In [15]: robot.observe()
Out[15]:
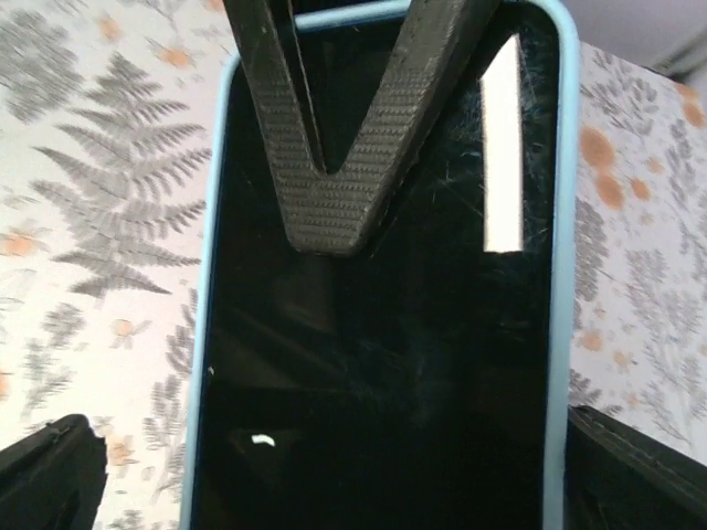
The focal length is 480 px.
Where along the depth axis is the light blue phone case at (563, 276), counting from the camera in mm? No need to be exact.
Approximately 81mm

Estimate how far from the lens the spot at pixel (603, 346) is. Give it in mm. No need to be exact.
Approximately 368mm

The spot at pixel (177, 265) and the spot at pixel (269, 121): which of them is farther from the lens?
The spot at pixel (177, 265)

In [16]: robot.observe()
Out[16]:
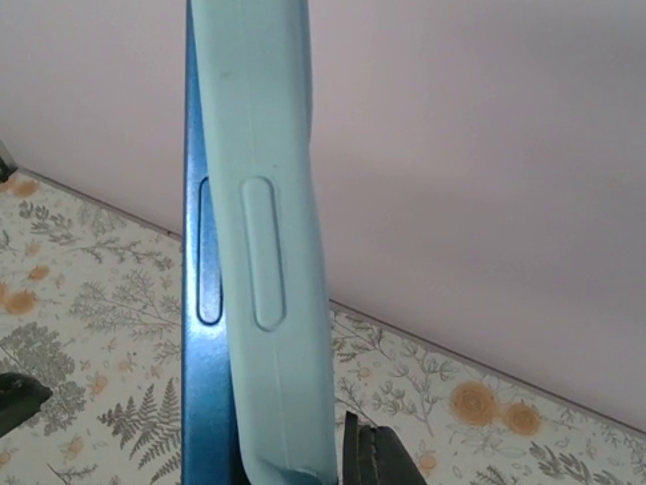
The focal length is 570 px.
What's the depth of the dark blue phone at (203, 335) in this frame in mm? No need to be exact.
Approximately 70mm

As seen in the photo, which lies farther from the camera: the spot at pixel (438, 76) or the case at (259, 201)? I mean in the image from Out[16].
The spot at pixel (438, 76)

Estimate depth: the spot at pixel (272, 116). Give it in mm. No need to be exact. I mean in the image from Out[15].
Approximately 93mm

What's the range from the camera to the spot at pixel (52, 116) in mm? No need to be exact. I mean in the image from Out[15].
Approximately 263mm

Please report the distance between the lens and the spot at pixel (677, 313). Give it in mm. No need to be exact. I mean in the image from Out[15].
Approximately 410mm

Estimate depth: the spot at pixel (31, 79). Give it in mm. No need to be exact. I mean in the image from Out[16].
Approximately 570mm

